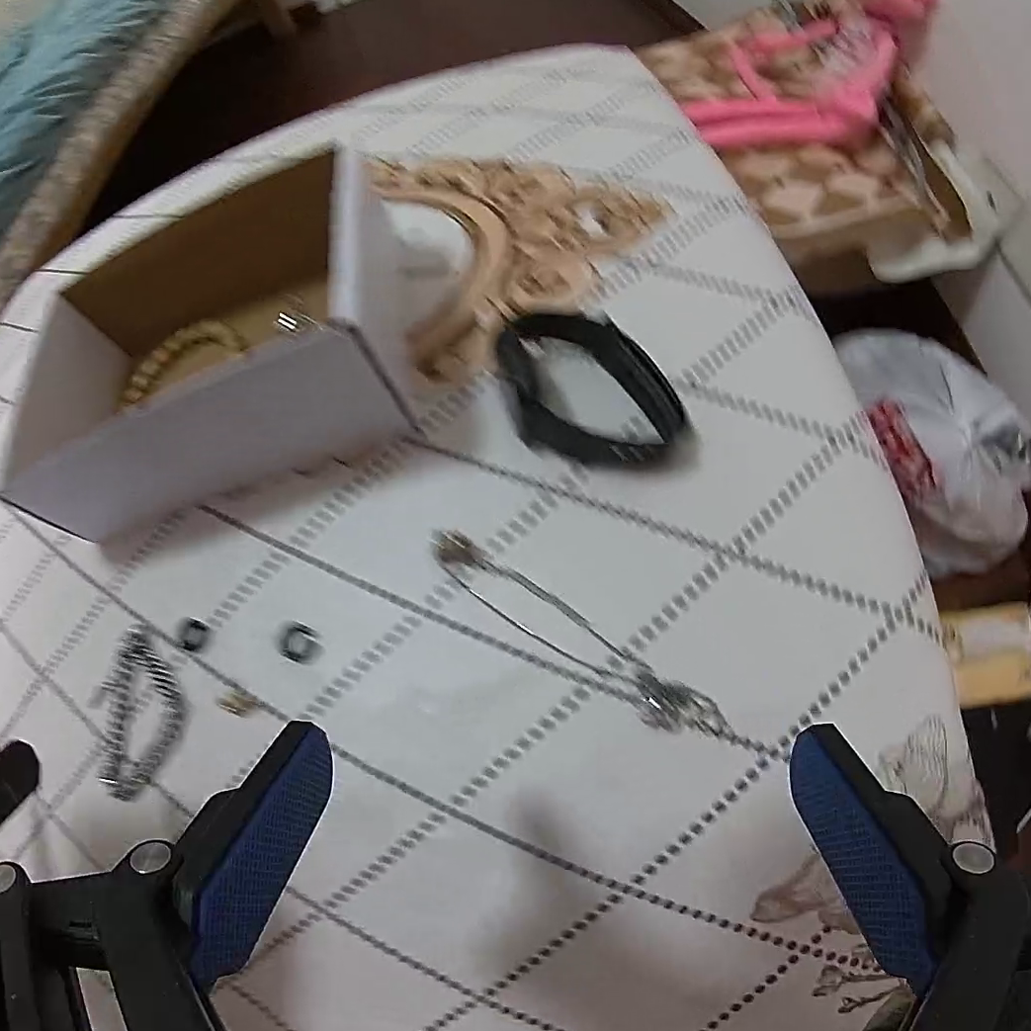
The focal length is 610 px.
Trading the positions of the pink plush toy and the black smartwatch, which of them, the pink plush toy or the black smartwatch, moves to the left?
the pink plush toy

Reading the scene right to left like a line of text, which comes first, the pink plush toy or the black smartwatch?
the pink plush toy

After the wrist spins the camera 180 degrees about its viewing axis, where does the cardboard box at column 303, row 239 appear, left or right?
right

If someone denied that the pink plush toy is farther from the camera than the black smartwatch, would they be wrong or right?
wrong

